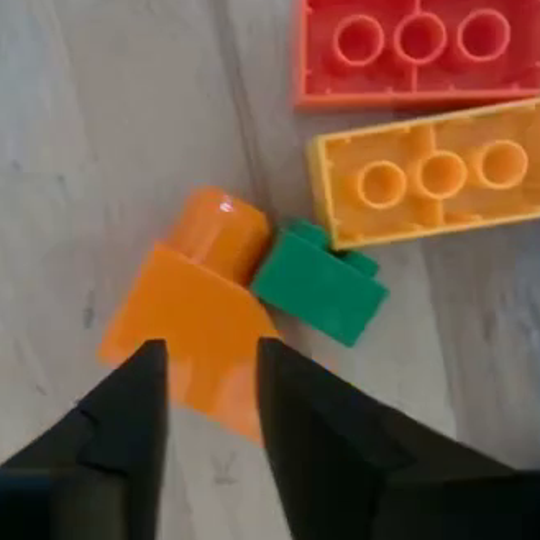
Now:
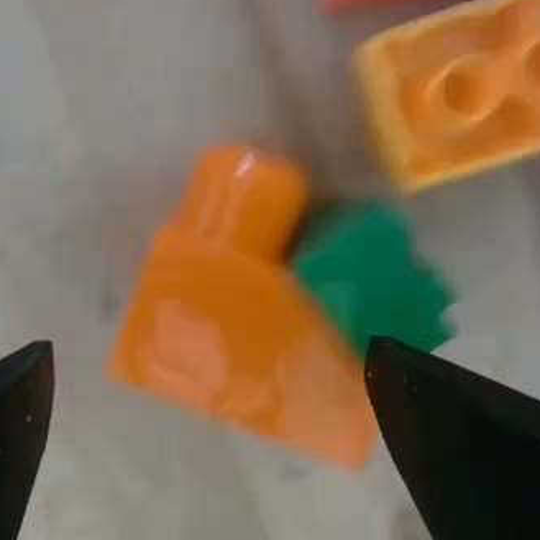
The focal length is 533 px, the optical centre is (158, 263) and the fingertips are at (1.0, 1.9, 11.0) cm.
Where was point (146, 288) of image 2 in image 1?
[138, 292]
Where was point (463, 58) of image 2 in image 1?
[379, 161]
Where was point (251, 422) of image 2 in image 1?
[205, 406]
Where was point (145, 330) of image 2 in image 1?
[134, 327]
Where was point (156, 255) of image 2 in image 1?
[148, 266]
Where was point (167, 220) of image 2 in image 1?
[155, 246]
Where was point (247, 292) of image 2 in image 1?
[214, 302]
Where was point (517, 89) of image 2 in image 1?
[415, 189]
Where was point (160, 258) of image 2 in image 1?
[150, 269]
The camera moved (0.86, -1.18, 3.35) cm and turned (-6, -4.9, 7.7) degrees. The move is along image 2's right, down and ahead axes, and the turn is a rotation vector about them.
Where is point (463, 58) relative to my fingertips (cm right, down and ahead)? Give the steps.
Match in image 1: (379, 161)
Lens distortion: small
Corrected for the turn = (379, 161) rotated by (6, 4.9, -7.7) degrees = (421, 62)
Shift in x = 421 - 463 = -42 px
Pixels from centre = 421 - 158 = 263 px
Depth = (focal length * move right - pixels from centre * move ahead) / shift = (533 * 0.86 - 263 * 3.35) / (-42) = (458.38 - 881.05) / (-42) = -422.67 / (-42) = 10.1 cm
Right of the camera = (x - centre x) * depth / focal length = (463 - 158) * 10.1 / 533 = 5.8 cm
Down from the camera = (y - centre y) * depth / focal length = (58 - 263) * 10.1 / 533 = -3.9 cm
From the fingertips = (right, down, depth) - fingertips = (5.8, -3.9, 10.1) - (1.0, 1.9, 11.0) = (4.8, -5.8, -0.9) cm
Is that point where the fingertips would close? no
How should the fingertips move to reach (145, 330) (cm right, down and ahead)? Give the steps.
Match in image 1: (134, 327)
Lens distortion: small
Corrected for the turn = (134, 327) rotated by (6, 4.9, -7.7) degrees = (185, 271)
Shift in y = 271 - 330 = -59 px
Pixels from centre = 271 - 263 = 8 px
Depth = (focal length * move down - pixels from centre * move ahead) / shift = (533 * (-1.18) - 8 * 3.35) / (-59) = (-628.94 - 26.8) / (-59) = -655.74 / (-59) = 11.1 cm
Right of the camera = (x - centre x) * depth / focal length = (145 - 158) * 11.1 / 533 = -0.3 cm
Down from the camera = (y - centre y) * depth / focal length = (330 - 263) * 11.1 / 533 = 1.4 cm
From the fingertips = (right, down, depth) - fingertips = (-0.3, 1.4, 11.1) - (1.0, 1.9, 11.0) = (-1.3, -0.5, 0.1) cm
Is that point where the fingertips would close? yes
